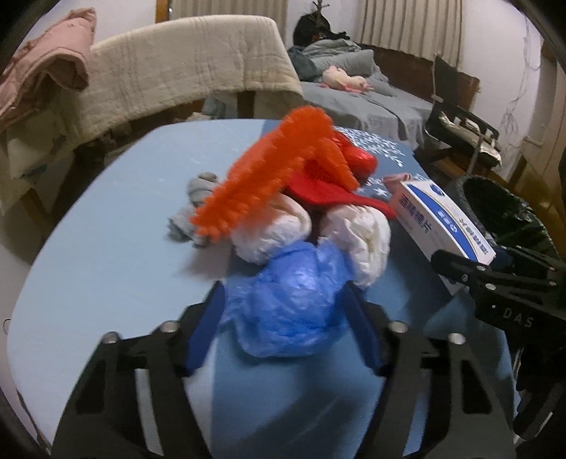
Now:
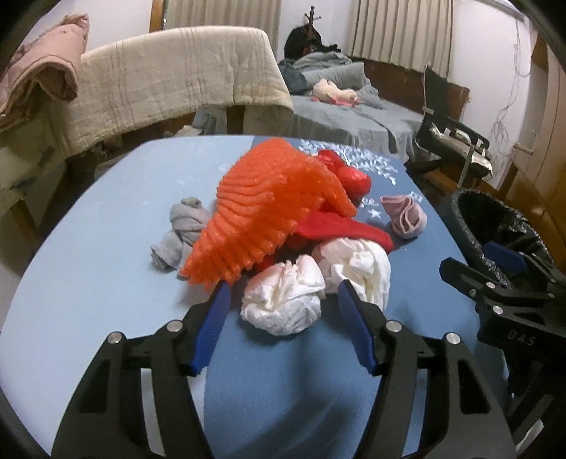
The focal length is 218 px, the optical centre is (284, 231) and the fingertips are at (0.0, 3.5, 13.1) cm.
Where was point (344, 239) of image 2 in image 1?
[348, 205]
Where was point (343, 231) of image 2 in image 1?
[348, 200]
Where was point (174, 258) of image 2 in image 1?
[191, 228]
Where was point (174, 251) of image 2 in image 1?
[192, 222]
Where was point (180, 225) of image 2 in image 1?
[198, 197]
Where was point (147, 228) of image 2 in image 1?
[164, 203]
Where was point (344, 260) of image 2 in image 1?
[347, 219]
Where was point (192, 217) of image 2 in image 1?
[210, 189]
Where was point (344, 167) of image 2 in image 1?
[351, 147]
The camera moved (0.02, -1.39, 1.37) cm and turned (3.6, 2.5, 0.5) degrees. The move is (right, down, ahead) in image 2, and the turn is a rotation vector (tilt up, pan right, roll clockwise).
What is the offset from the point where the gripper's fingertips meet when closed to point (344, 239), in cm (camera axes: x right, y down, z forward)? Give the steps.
In image 1: (348, 205)
Lens distortion: small
Without the rotation = (348, 205) rotated by (-3.6, -2.5, -0.5) degrees = (337, 219)
Shift in y = 219 − 239 = -20 px
Pixels from centre = 219 − 231 = -12 px
Depth = (focal length × move down − pixels from centre × move ahead) / shift = (218 × (-1.39) − (-12) × 1.37) / (-20) = (-303.02 − (-16.44)) / (-20) = -286.58 / (-20) = 14.3 cm
Right of the camera = (x − centre x) × depth / focal length = (344 − 284) × 14.3 / 218 = 3.9 cm
Down from the camera = (y − centre y) × depth / focal length = (239 − 231) × 14.3 / 218 = 0.5 cm
From the fingertips = (right, down, depth) − fingertips = (3.9, 0.5, 14.3) − (0.0, 3.5, 13.1) = (3.9, -3.0, 1.2) cm
If I closed now, would that point be between the fingertips? no
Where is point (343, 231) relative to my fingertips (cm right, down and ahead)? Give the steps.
In image 1: (348, 200)
Lens distortion: too large to triangulate
Depth ≈ 14.9 cm
Right of the camera = (x − centre x) × depth / focal length = (343 − 284) × 14.9 / 218 = 4.0 cm
Down from the camera = (y − centre y) × depth / focal length = (231 − 231) × 14.9 / 218 = 0.0 cm
From the fingertips = (right, down, depth) − fingertips = (4.0, 0.0, 14.9) − (0.0, 3.5, 13.1) = (4.0, -3.5, 1.8) cm
If I closed now, would that point be between the fingertips? no
